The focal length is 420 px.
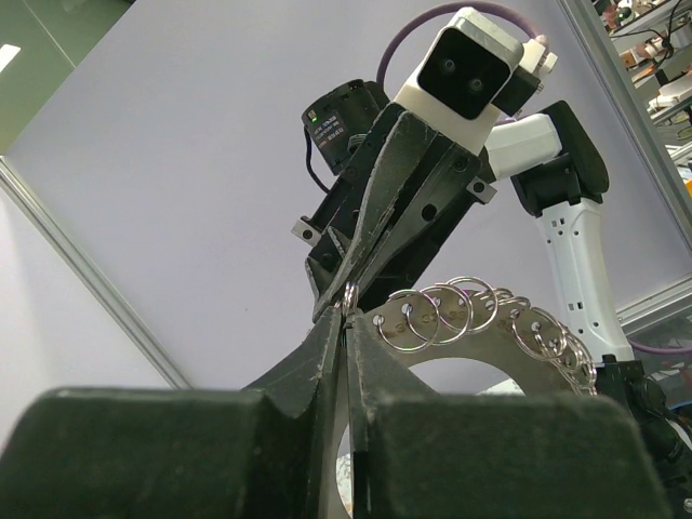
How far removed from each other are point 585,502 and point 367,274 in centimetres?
15.9

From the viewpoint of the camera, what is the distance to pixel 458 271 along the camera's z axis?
31.66 inches

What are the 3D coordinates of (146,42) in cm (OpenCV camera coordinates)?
(-37.1, -40.9, 76.3)

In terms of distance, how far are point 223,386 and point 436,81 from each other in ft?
2.917

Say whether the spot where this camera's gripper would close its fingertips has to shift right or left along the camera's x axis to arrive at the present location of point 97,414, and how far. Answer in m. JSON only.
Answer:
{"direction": "left", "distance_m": 0.017}

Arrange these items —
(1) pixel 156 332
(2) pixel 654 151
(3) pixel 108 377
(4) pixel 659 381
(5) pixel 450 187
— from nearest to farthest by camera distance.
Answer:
(5) pixel 450 187
(4) pixel 659 381
(2) pixel 654 151
(3) pixel 108 377
(1) pixel 156 332

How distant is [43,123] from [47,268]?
0.295 meters

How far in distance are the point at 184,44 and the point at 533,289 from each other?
2.576 feet

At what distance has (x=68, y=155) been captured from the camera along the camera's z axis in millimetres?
854

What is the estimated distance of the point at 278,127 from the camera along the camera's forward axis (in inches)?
30.37

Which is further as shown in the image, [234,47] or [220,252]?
[220,252]

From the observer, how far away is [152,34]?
0.757 metres

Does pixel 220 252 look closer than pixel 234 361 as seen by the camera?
Yes

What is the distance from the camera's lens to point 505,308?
0.522 feet

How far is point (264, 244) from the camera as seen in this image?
2.765 ft

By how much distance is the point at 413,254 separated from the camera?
238mm

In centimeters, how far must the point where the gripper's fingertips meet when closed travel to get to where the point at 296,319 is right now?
74.3

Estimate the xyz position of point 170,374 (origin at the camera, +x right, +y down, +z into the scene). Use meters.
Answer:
(-0.405, 0.247, 0.948)

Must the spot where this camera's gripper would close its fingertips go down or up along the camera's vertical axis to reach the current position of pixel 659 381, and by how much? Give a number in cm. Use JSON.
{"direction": "down", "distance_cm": 14.4}

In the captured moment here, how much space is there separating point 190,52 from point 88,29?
2.183m

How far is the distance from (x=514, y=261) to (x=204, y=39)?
2.270 ft

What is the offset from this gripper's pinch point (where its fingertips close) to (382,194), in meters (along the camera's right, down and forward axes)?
(0.020, -0.054, 0.059)

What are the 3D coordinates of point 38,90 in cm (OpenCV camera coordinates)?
(-165.2, -93.3, 221.1)

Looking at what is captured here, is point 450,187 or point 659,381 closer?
point 450,187

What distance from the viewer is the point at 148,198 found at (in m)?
0.853

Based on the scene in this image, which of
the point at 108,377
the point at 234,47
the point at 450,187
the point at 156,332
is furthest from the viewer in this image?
the point at 156,332

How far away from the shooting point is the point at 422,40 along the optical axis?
0.682 meters
